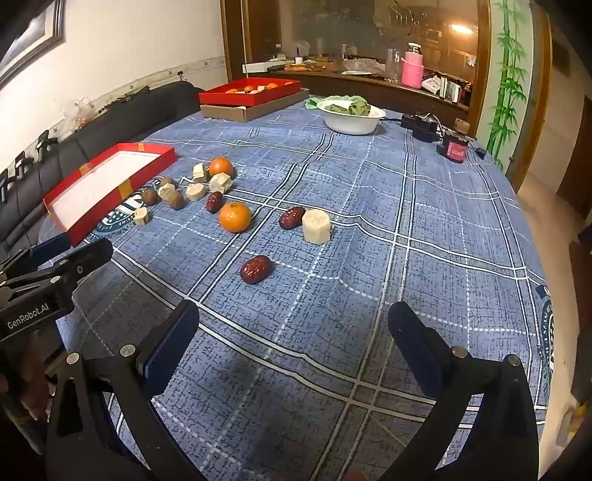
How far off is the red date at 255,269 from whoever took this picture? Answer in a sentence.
The red date at 255,269 lies at roughly 7.2 inches from the camera.

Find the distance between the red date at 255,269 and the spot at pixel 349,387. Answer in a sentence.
The distance separating the red date at 255,269 and the spot at pixel 349,387 is roughly 4.5 inches.

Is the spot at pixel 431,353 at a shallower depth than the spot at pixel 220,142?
yep

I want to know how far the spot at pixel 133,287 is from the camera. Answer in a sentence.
Measured from the camera, the spot at pixel 133,287 is 7.2 inches away.

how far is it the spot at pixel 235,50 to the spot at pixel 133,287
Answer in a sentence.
The spot at pixel 235,50 and the spot at pixel 133,287 sit about 65.3 inches from each other.

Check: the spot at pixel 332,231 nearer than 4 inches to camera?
nope

